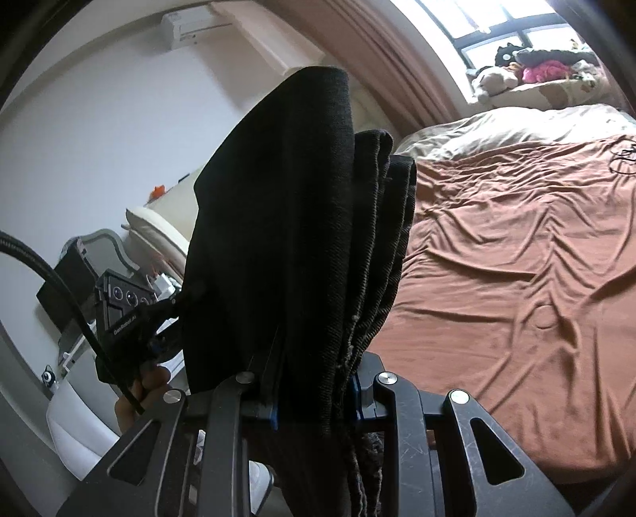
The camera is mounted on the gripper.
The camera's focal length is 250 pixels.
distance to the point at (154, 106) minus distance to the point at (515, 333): 0.687 meters
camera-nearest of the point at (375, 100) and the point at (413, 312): the point at (413, 312)
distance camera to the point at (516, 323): 0.305 meters
